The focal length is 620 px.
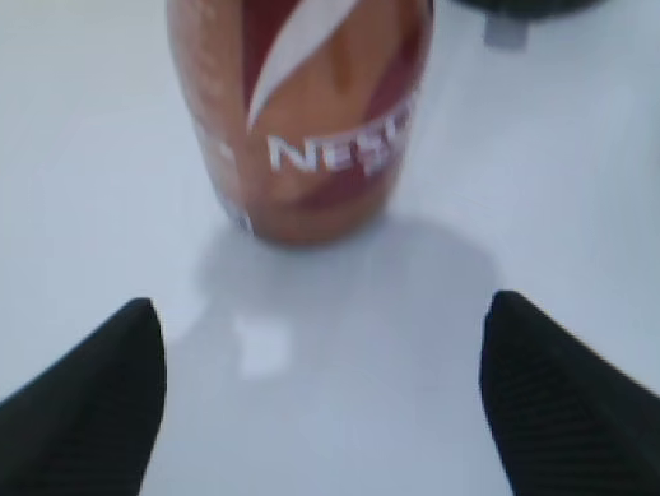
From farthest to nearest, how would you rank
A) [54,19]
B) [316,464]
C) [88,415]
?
[54,19] > [316,464] > [88,415]

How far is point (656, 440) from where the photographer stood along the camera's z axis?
7.4 cm

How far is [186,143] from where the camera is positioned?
26.6 centimetres

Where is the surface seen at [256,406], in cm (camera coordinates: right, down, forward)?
(-2.5, 5.5, 22.1)

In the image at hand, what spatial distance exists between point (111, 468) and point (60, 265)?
168 millimetres

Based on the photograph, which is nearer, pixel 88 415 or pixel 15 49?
pixel 88 415

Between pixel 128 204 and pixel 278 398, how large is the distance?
3.98 inches

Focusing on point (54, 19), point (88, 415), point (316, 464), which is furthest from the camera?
point (54, 19)

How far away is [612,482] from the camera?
0.07 meters

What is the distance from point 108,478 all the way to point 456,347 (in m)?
0.15

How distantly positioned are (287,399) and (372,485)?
0.04m

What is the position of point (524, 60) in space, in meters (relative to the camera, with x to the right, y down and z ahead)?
(0.086, -0.083, 0.273)

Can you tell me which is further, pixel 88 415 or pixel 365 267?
pixel 365 267

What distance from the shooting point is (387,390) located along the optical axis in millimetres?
220

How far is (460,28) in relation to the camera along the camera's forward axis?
0.28 metres

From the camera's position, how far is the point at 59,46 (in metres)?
0.29

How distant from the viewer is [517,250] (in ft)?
0.78

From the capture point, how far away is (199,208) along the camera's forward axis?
25.3cm

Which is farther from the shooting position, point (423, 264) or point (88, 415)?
point (423, 264)

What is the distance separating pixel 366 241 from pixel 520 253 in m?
0.06

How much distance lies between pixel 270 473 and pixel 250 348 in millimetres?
43

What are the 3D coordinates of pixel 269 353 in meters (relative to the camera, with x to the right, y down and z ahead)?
(-0.022, 0.038, 0.227)

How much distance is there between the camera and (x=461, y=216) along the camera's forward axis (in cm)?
24.4
